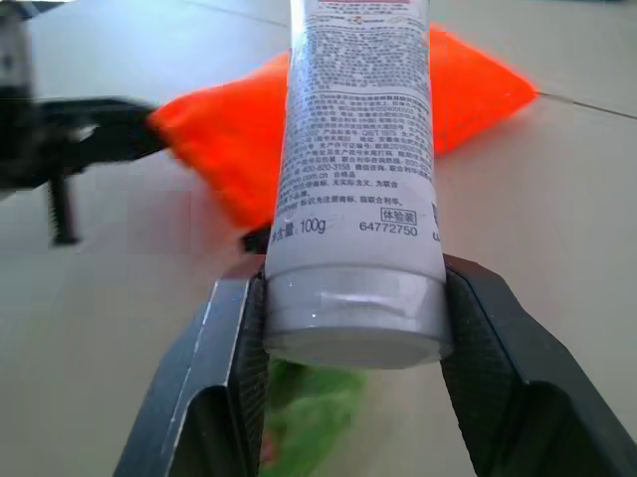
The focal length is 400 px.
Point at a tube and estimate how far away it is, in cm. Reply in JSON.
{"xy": [354, 263], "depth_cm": 7.5}
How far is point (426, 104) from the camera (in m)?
0.102
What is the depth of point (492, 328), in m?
0.064
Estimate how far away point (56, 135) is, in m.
0.198
